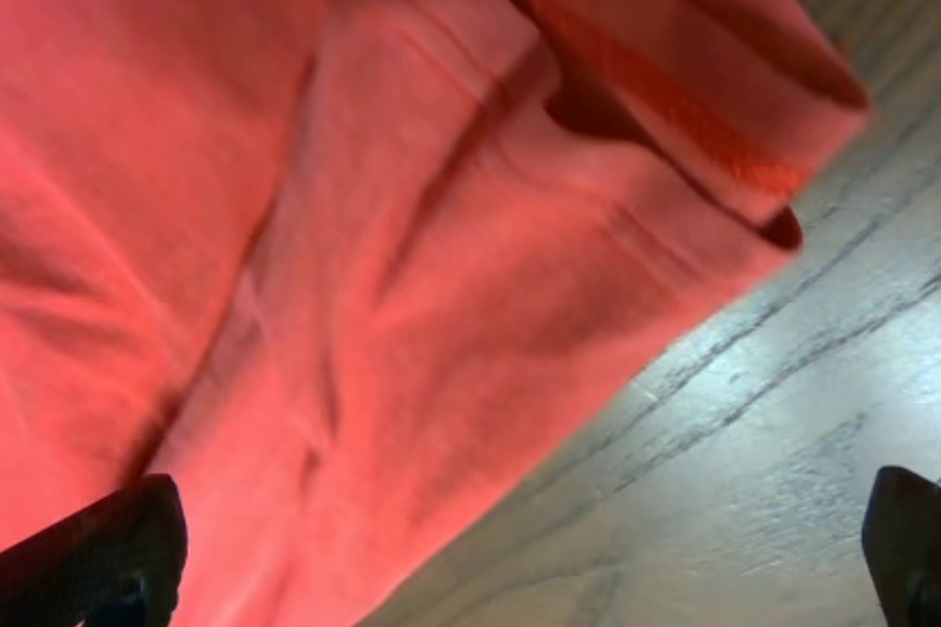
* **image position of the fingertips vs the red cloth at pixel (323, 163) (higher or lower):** lower
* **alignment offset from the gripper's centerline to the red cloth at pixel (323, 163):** 4.2 centimeters to the left / 3.1 centimeters up
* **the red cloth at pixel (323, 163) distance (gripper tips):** 9.0 centimeters
